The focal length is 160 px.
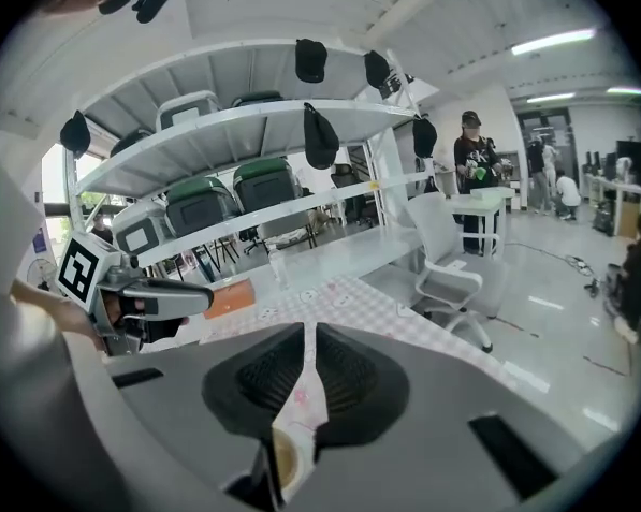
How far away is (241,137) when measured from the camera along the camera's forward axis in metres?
0.669

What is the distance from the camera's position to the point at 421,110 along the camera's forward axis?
2.717m

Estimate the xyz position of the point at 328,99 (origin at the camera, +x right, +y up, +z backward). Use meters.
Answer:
(0.080, 1.375, -1.067)

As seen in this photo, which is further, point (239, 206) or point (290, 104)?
point (239, 206)

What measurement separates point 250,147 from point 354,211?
142.7 centimetres

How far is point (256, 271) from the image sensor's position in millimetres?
1118

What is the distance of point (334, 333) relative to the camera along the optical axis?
9.3 centimetres

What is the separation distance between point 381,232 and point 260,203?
1.042m

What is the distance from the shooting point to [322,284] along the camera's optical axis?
0.720m

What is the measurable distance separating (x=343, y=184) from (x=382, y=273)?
53.33 inches

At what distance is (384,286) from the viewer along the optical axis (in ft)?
4.287

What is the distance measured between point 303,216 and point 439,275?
3.623 ft

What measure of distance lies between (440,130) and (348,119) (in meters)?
4.000

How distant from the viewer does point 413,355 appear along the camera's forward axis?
6.7cm

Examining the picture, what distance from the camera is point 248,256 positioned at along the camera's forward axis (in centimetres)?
348.8

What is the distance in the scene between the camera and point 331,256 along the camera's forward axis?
108.6cm

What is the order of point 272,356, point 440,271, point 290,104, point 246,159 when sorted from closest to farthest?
1. point 272,356
2. point 290,104
3. point 440,271
4. point 246,159

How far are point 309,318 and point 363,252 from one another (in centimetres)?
61.6

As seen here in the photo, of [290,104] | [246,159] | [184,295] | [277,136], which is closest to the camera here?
[184,295]

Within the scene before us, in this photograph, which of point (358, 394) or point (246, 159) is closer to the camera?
point (358, 394)

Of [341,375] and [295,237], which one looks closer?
[341,375]

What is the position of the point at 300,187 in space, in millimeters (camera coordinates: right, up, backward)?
(-105, 356, -791)

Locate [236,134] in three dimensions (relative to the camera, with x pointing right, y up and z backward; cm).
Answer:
(-41.0, 59.4, -61.7)
